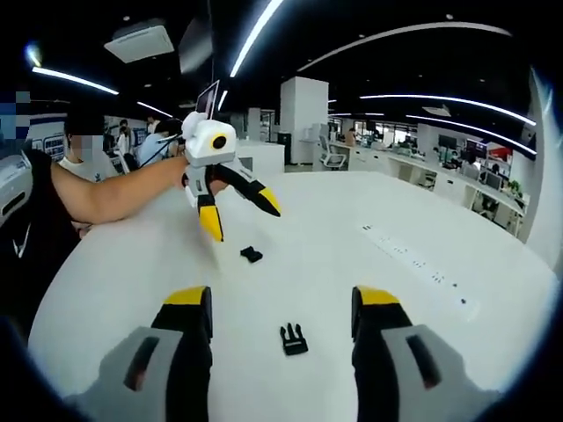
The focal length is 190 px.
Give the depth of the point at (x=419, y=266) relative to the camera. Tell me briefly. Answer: I'd estimate 21.6 centimeters.
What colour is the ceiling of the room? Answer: The ceiling is black.
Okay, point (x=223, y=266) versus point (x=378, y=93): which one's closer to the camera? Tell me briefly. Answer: Point (x=223, y=266).
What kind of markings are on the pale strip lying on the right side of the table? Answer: Small dark dots or marks
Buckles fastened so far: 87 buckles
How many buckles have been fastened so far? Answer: 87 buckles
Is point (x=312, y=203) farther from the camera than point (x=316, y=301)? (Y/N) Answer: Y
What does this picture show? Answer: A wide-angle view of a white table in an office, with a gripper's two jaws in the foreground, small black buckle pieces on the table, and a person's arm holding another yellow-tipped gripper.
